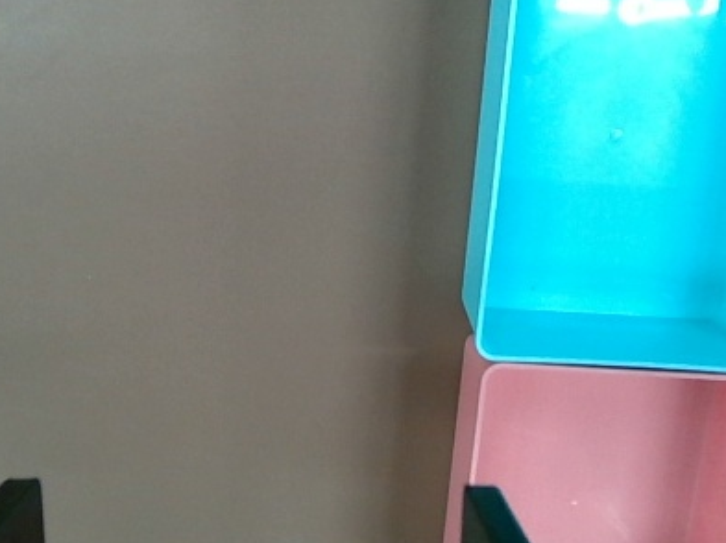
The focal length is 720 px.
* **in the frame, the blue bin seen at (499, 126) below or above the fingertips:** above
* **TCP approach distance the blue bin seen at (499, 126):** 33.3 centimetres
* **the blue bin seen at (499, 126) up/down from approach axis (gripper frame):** up 9.8 centimetres
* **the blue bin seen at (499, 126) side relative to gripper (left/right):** right
